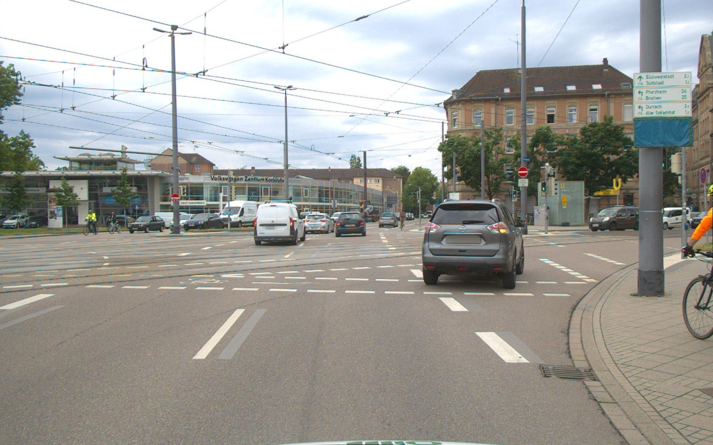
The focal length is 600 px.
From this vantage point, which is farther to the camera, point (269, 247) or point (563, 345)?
point (269, 247)

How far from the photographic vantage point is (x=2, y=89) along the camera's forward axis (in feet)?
209

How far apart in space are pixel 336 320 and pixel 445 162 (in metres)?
62.4

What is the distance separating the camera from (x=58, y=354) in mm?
6160

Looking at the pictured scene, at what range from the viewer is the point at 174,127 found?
42.2m

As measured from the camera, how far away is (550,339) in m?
7.23

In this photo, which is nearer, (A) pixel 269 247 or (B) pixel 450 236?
(B) pixel 450 236

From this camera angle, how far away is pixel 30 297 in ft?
32.0

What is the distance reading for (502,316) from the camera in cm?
867

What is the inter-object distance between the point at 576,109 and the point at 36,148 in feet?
209

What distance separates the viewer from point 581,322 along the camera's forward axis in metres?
8.35

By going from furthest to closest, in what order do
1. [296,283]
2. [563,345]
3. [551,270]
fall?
[551,270]
[296,283]
[563,345]

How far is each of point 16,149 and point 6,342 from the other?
66.1 metres

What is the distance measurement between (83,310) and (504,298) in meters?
6.67

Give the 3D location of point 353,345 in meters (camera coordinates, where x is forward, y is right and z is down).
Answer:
(6.83, -0.10, 1.38)

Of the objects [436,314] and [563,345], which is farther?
[436,314]

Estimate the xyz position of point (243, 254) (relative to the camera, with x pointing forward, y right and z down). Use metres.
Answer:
(19.69, -3.91, 1.12)

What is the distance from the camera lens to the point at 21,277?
12.7 metres

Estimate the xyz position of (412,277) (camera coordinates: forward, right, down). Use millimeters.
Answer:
(13320, 1122, 1236)

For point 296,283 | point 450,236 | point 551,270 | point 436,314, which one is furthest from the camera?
point 551,270

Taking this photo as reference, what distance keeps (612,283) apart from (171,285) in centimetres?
883

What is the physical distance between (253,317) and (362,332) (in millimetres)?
1744

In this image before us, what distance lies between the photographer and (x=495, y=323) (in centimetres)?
814
